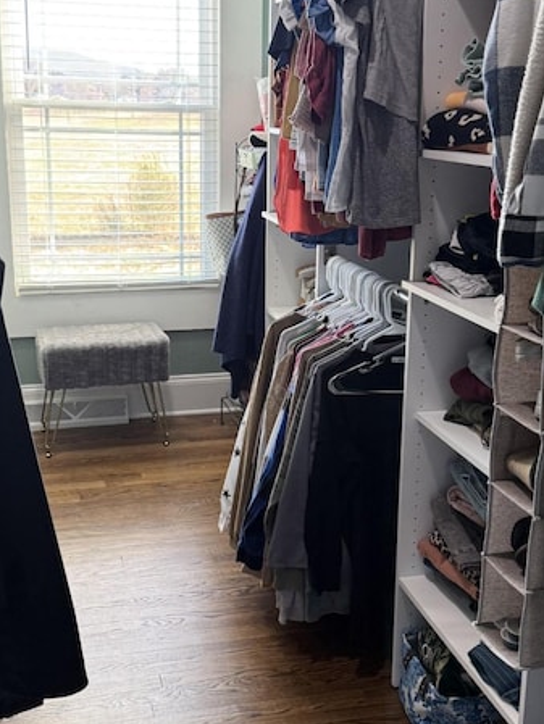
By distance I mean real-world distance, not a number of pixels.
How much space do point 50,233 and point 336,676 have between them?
2.42 meters

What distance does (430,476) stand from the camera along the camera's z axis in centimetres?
234

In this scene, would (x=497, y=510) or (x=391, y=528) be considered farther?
(x=391, y=528)

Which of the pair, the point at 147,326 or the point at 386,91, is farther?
the point at 147,326

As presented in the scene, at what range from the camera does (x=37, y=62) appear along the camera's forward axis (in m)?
3.98

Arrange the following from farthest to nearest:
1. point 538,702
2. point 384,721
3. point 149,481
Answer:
1. point 149,481
2. point 384,721
3. point 538,702

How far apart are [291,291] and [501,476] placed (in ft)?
6.04

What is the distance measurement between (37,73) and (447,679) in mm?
2948

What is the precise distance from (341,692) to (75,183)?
2.55 m

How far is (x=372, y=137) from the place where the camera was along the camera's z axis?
2139mm

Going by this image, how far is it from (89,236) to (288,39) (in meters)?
1.83

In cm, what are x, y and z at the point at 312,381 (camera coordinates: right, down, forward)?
(10, 5, 244)

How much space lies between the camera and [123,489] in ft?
12.2

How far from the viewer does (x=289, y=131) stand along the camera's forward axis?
2584 millimetres

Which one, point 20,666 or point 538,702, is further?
point 538,702

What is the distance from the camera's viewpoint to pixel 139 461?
3.99m

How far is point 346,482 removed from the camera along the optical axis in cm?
246

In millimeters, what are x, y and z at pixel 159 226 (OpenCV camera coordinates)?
(-502, -604, 4302)

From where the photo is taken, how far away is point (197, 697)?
96.2 inches

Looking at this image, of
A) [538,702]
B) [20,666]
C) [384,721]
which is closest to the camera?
[20,666]

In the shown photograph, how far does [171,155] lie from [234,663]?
2.40 meters

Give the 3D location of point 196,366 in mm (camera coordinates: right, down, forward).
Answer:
(-354, 22, 4535)

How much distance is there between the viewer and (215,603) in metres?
2.89
